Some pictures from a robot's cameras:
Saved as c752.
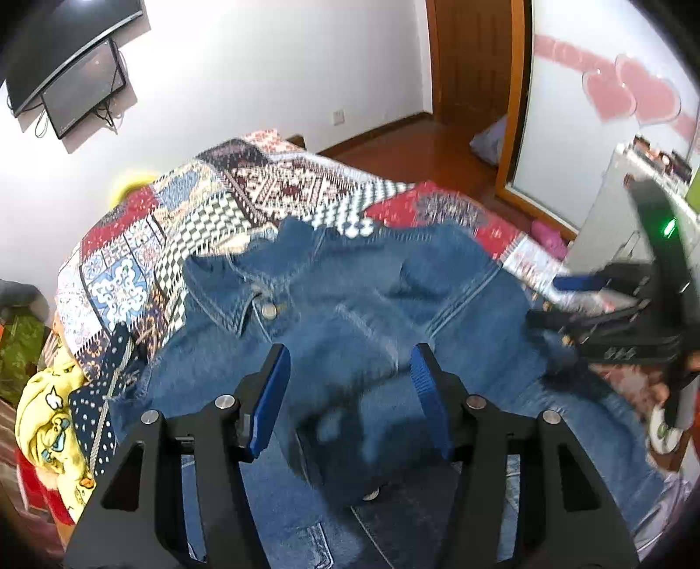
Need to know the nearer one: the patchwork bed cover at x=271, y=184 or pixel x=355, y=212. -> Pixel x=355, y=212 is closer.
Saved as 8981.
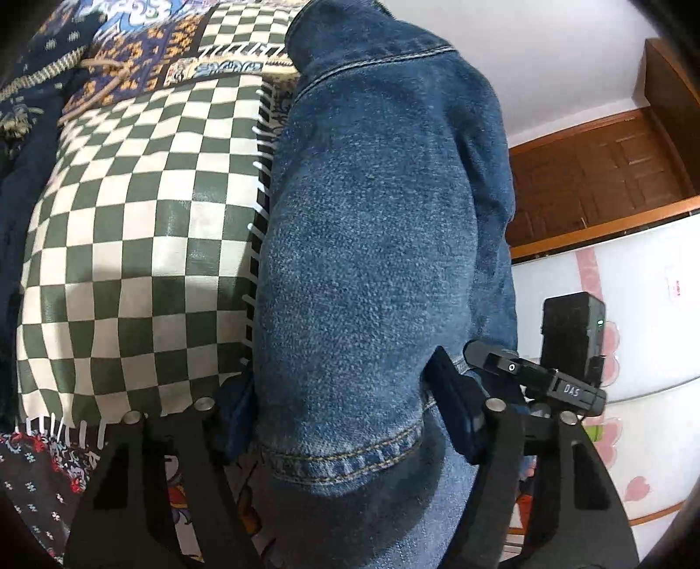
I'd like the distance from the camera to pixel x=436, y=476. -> That's 0.09 meters.
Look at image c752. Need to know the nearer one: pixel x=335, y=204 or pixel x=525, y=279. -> Pixel x=525, y=279, by the look of it.
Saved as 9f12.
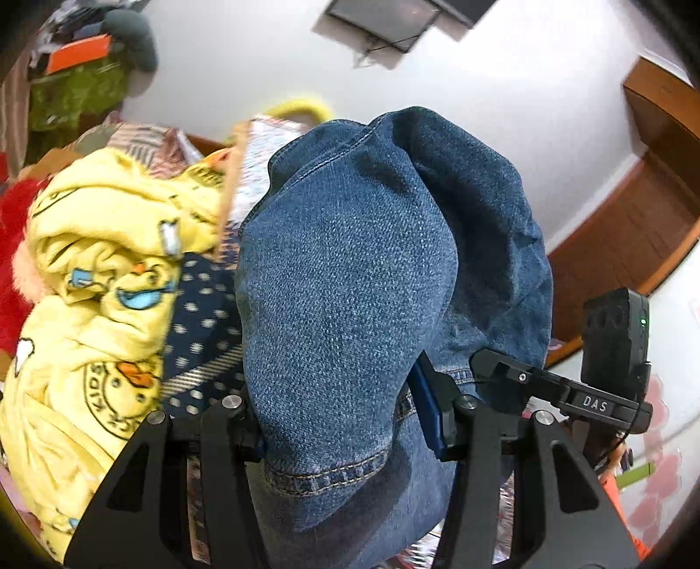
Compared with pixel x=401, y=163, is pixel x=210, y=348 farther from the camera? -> Yes.
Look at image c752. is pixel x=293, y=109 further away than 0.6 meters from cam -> Yes.
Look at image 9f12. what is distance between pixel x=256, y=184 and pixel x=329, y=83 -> Just about 0.95 meters.
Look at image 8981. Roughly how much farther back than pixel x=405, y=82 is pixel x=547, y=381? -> 0.07 meters more distance.
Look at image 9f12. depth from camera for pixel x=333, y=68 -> Roughly 0.90 meters from the viewpoint.
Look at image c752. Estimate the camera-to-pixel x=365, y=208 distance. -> Maybe 0.40 meters.
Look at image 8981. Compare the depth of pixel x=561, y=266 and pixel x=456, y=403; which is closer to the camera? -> Pixel x=456, y=403, I think.
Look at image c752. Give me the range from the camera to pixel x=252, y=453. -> 0.06 meters or so.
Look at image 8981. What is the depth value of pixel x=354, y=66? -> Approximately 0.08 meters.
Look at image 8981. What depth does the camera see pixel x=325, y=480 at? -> Roughly 0.07 meters.
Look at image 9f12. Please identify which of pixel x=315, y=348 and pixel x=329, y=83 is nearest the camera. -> It looks like pixel x=315, y=348 is nearer.
